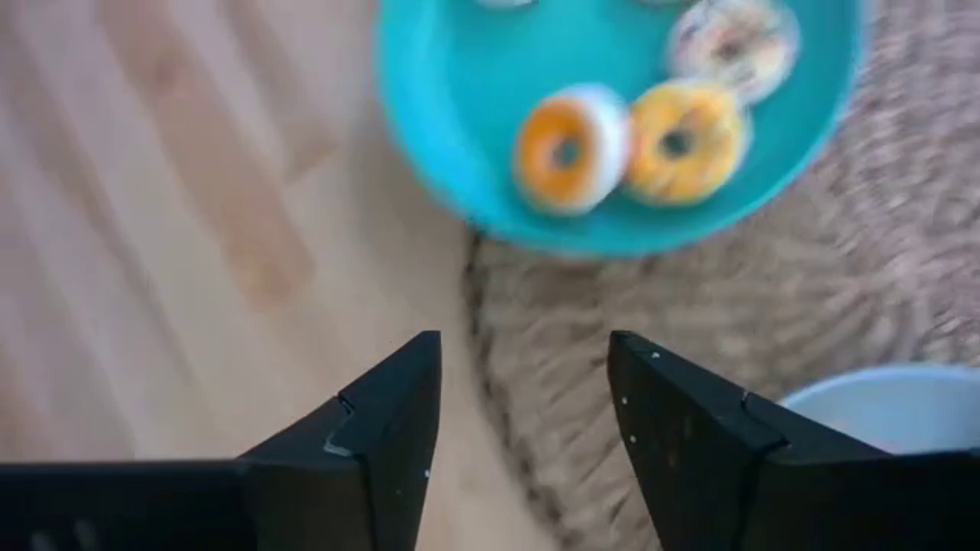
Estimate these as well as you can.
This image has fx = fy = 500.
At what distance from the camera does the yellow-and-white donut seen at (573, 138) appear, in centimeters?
It's 19.8 centimeters away.
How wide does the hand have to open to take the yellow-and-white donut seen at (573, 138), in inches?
It's about 1.8 inches across.
